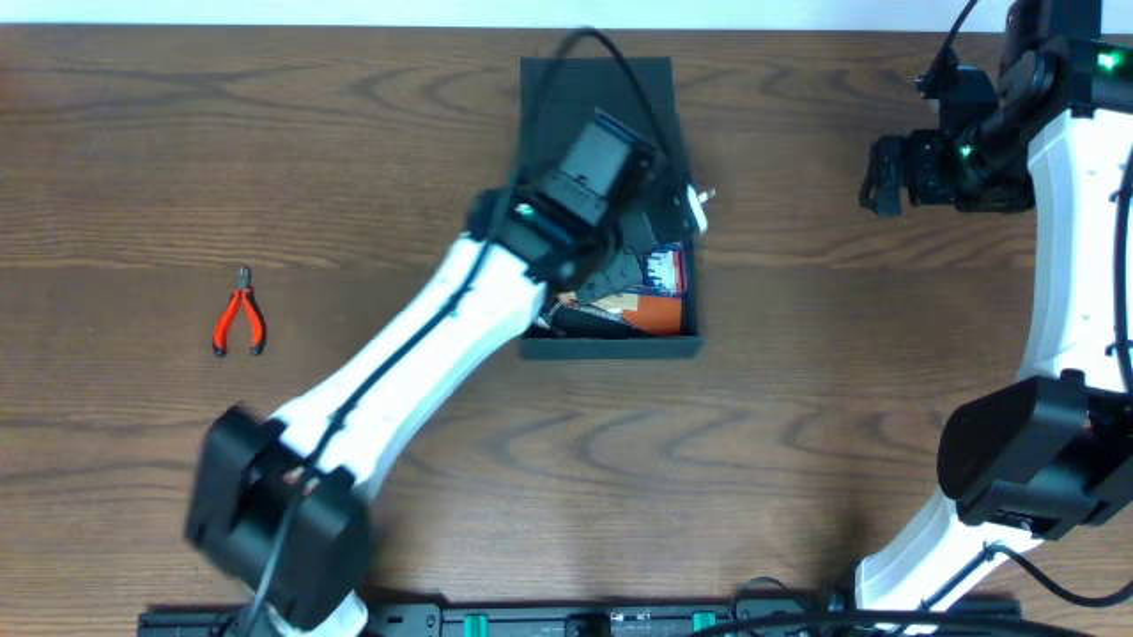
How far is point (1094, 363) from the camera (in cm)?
45.3
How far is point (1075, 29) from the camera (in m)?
0.57
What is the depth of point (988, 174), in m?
0.63
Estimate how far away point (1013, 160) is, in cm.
60.1
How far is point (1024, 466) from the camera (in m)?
0.47
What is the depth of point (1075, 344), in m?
0.46
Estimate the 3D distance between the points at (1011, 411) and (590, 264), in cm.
27.8
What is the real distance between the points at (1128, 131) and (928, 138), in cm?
19.8
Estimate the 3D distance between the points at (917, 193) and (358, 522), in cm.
52.0
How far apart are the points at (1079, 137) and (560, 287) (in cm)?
33.4
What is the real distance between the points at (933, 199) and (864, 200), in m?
0.09
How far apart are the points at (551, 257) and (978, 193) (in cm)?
38.4
